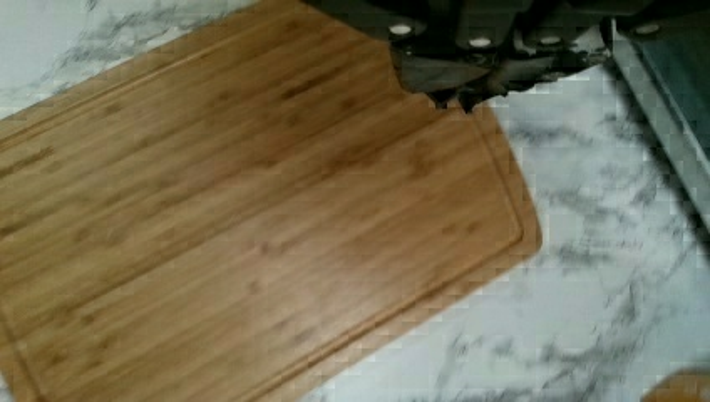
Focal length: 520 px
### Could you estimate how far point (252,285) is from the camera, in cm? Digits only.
39.8

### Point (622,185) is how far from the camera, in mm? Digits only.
460

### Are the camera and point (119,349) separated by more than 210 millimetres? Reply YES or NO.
YES

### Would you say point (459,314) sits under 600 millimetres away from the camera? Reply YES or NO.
YES

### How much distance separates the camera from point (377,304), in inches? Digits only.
15.9

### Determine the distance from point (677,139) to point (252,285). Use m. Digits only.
0.361

